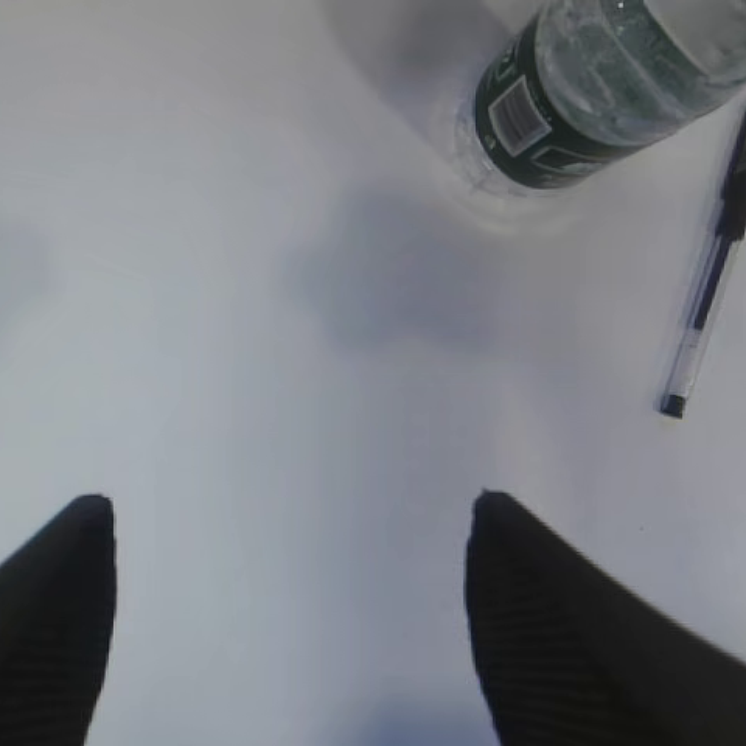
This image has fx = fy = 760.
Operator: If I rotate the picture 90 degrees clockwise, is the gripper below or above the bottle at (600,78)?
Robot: above
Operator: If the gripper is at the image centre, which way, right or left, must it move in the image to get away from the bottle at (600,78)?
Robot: left
